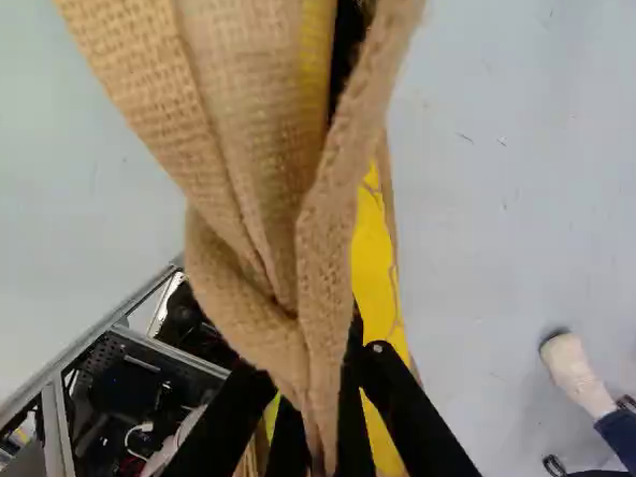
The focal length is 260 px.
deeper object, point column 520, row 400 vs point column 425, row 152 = point column 520, row 400
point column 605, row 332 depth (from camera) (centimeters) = 78.2
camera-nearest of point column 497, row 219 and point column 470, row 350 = point column 497, row 219
